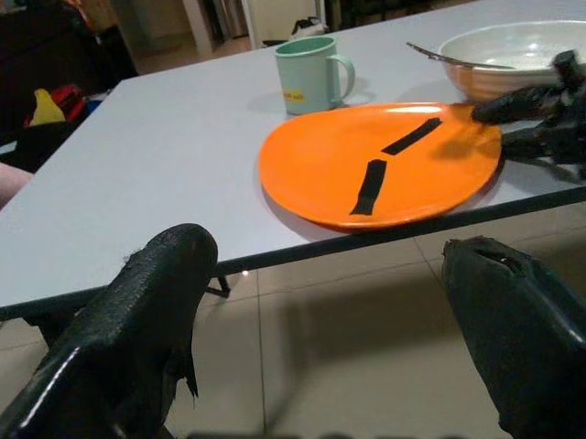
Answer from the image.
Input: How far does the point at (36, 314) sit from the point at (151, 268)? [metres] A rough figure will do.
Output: Best guess: 0.30 m.
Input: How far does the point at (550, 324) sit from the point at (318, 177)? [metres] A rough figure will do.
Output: Best guess: 0.30 m.
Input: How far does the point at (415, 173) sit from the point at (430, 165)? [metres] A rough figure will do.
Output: Best guess: 0.02 m.
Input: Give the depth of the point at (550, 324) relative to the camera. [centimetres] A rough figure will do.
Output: 6 cm or so.
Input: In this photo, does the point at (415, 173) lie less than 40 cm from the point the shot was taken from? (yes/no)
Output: yes
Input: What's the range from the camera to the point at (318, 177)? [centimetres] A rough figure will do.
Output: I'd estimate 35 cm.
